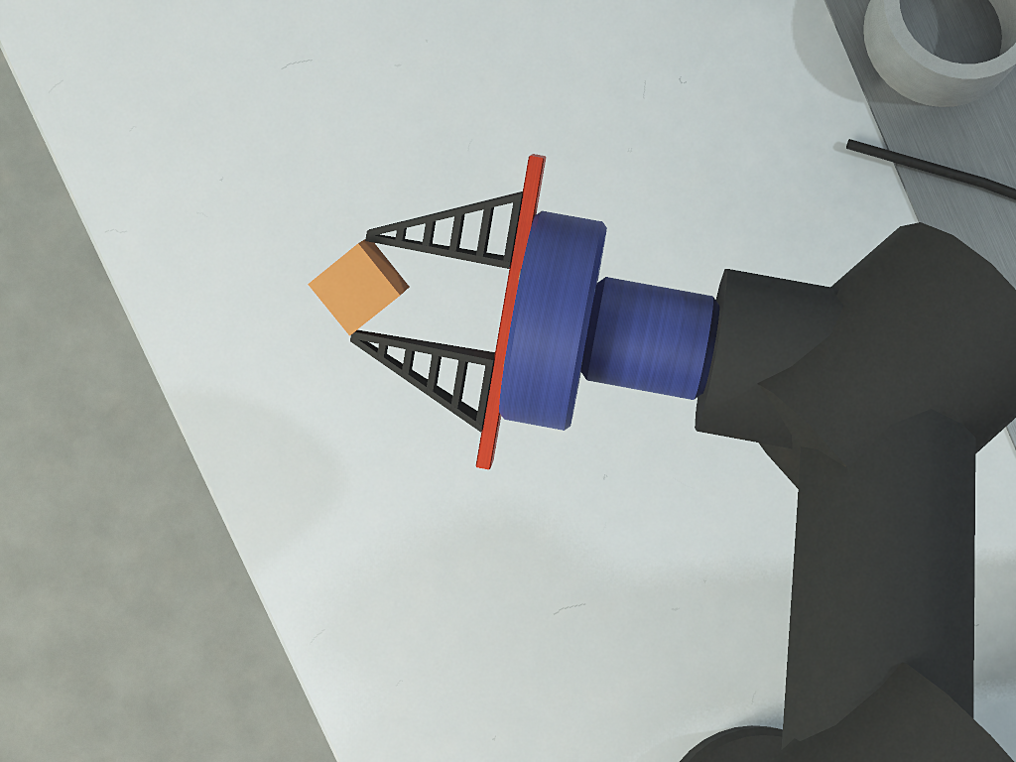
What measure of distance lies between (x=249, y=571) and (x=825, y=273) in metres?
0.380

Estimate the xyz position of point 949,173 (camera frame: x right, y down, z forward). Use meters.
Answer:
(0.263, -0.124, 0.972)

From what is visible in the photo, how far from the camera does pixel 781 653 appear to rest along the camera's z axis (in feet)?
3.048

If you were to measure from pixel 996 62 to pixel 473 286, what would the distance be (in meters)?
0.329

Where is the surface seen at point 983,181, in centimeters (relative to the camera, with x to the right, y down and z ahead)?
(28.4, -11.9, 97.2)

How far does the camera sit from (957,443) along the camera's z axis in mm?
592

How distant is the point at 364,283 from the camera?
629mm

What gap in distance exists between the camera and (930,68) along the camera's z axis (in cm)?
93.8

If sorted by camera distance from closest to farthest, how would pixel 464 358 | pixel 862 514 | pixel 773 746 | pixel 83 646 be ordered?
1. pixel 862 514
2. pixel 464 358
3. pixel 773 746
4. pixel 83 646

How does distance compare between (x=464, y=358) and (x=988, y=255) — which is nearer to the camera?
(x=464, y=358)

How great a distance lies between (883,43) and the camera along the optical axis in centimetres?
96.0

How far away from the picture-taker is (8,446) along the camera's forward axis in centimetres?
163.0

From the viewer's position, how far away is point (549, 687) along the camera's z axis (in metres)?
0.922

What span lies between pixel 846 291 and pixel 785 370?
0.042 meters

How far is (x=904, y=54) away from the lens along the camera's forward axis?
94.3cm

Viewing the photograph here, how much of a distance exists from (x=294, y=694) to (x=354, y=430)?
28.35 inches

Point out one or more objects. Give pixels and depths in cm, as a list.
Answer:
- block (358,286): 63.0 cm

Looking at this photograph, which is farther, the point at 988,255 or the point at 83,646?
the point at 83,646
